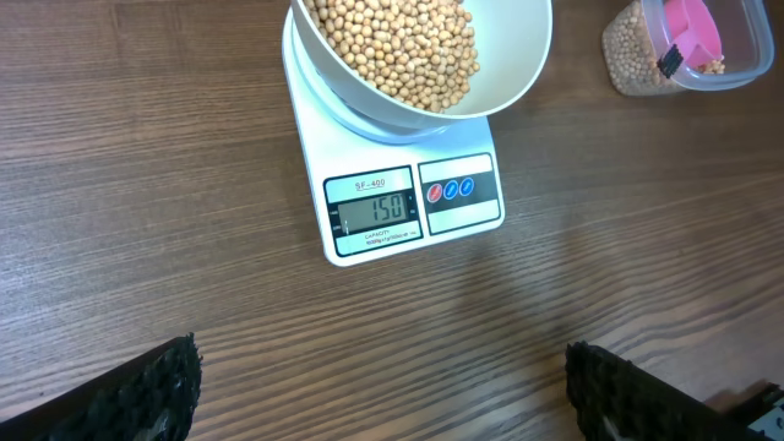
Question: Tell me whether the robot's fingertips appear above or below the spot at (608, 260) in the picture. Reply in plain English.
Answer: The robot's fingertips appear below the spot at (608, 260) in the picture.

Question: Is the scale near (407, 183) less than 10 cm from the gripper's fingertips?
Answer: No

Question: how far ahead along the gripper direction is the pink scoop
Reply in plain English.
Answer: Roughly 34.8 cm ahead of the tips.

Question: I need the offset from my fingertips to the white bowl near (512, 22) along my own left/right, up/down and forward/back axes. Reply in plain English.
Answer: You'd move 8.3 cm right, 7.6 cm up and 23.8 cm forward.

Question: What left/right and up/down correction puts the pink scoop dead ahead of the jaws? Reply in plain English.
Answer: About 27.2 cm right and 8.1 cm up.

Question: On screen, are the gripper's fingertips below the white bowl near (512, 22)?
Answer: Yes.

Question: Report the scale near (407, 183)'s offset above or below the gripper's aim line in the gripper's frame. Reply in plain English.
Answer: For the arm to point straight at the scale near (407, 183), its up/down shift in the end effector's frame is 3.2 cm down.

